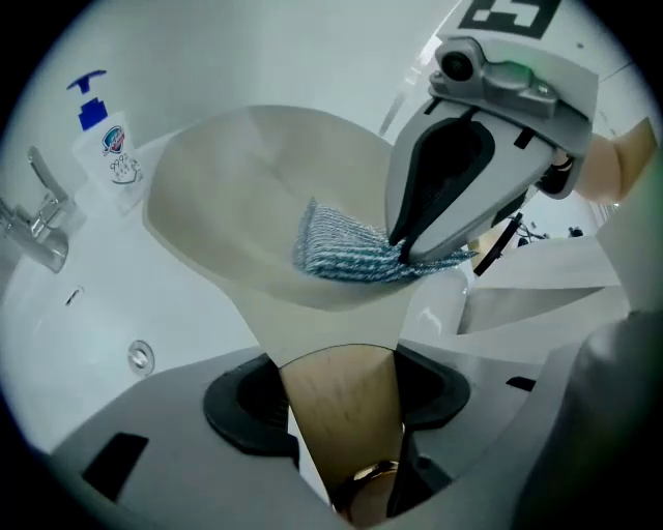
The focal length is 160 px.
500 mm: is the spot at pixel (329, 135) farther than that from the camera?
no
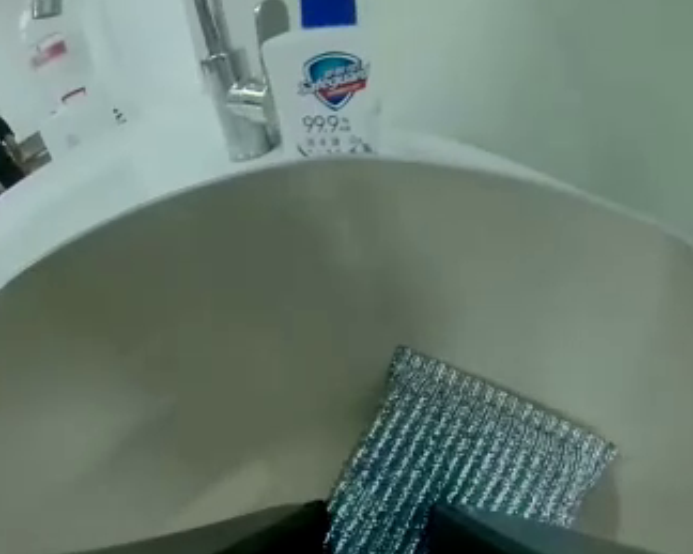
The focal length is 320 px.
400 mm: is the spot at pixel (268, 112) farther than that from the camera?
no
